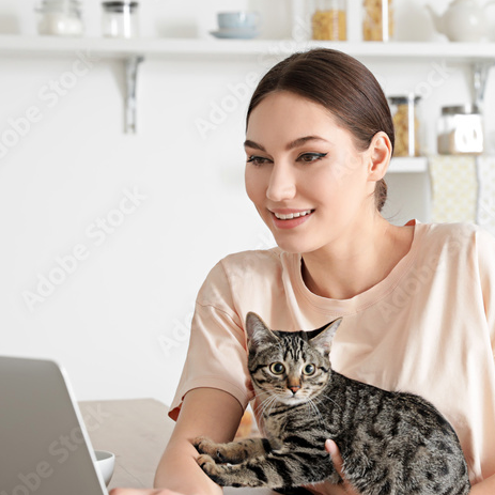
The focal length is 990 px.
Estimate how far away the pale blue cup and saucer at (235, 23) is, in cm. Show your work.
Edges: (211, 33), (258, 32)
True span ≈ 13.3 cm
Span in pixels = √((258 − 211)² + (33 − 32)²) = 47 px
Distance from the camera = focal length × true span / span in pixels = 990 × 13.3 / 47 = 280.1 cm
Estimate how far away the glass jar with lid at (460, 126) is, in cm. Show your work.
Edges: (460, 104), (460, 154)
True span ≈ 14.8 cm
Span in pixels = 154 − 104 = 50 px
Distance from the camera = focal length × true span / span in pixels = 990 × 14.8 / 50 = 293.0 cm
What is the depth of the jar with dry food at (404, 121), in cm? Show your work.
Edges: (404, 95), (408, 156)
True span ≈ 18.3 cm
Span in pixels = √((408 − 404)² + (156 − 95)²) = 61 px
Distance from the camera = focal length × true span / span in pixels = 990 × 18.3 / 61 = 297.0 cm
